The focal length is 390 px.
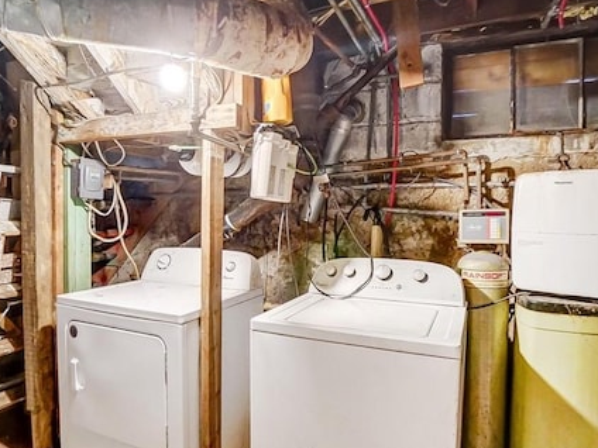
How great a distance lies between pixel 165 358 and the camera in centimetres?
173

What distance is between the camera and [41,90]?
7.02 feet

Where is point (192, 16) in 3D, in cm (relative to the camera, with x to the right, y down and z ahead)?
(-34, -66, 126)

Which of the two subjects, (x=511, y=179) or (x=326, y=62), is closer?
(x=511, y=179)

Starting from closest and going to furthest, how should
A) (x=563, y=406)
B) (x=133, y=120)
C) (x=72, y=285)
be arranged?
(x=563, y=406), (x=133, y=120), (x=72, y=285)

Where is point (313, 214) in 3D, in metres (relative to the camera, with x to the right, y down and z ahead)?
(0.09, -0.06, 2.51)

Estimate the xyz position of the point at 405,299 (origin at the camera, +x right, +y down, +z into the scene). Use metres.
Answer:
(0.52, 0.37, 1.91)

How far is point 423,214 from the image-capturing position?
2468 millimetres

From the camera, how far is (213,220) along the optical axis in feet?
6.01

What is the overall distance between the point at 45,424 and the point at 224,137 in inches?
77.8

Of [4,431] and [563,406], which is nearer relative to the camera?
[563,406]

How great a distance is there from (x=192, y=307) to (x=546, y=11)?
7.14 feet

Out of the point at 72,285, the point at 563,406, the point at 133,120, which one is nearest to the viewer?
the point at 563,406

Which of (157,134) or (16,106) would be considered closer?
(157,134)

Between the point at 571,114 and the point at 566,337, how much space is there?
51.1 inches

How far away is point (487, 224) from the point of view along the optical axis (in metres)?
2.06

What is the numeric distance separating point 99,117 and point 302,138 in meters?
1.14

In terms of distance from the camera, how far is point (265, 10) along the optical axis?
1.45 meters

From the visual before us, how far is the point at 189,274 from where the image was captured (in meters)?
2.44

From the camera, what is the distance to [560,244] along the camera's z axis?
1785mm

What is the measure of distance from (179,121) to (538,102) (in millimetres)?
2024

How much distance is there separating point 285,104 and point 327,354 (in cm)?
116

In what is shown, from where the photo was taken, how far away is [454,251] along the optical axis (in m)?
2.39
